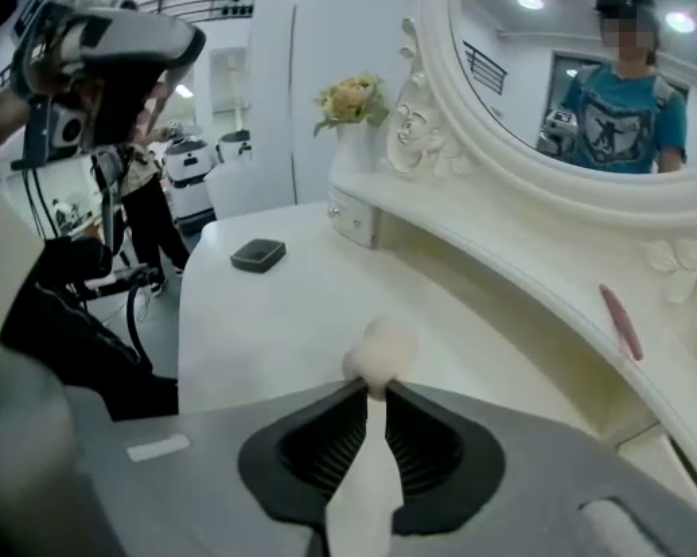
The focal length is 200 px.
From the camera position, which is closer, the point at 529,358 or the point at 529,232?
the point at 529,358

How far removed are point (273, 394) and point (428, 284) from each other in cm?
22.1

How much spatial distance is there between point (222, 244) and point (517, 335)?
48.8 centimetres

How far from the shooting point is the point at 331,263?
0.306 meters

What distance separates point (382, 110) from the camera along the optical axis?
0.401 metres

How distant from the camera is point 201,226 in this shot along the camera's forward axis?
6.358 ft

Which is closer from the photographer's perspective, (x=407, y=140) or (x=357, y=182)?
(x=407, y=140)

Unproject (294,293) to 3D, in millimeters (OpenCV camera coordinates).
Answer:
(-67, 19, 249)

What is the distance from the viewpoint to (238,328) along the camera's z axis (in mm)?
205

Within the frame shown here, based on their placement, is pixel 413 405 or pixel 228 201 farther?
pixel 228 201

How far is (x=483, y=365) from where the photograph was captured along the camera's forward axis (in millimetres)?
160

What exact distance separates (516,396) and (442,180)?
0.316 meters

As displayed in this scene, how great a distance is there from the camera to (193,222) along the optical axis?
187.8 cm

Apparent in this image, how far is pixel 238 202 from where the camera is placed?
4.420 feet

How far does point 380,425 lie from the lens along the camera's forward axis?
0.135 meters

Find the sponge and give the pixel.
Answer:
[380,349]

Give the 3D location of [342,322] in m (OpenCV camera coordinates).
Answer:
(-0.007, 0.046, 0.213)

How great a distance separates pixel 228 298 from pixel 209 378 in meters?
0.110
